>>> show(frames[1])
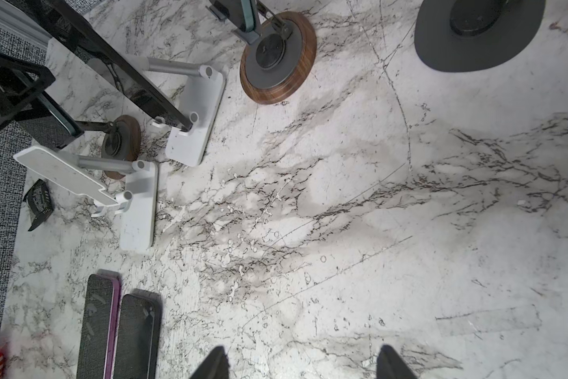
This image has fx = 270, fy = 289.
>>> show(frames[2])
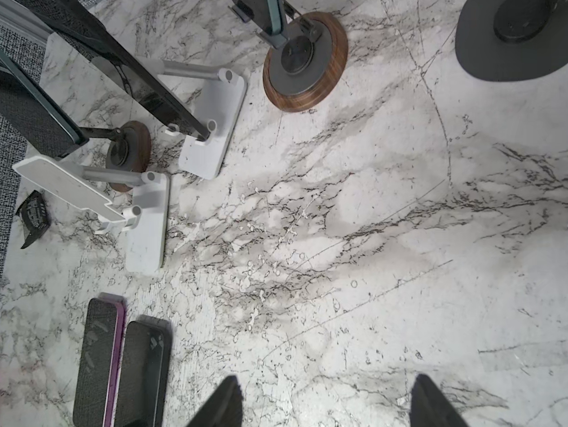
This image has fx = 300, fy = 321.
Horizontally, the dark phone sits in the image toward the left.
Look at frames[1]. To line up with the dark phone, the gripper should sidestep left.
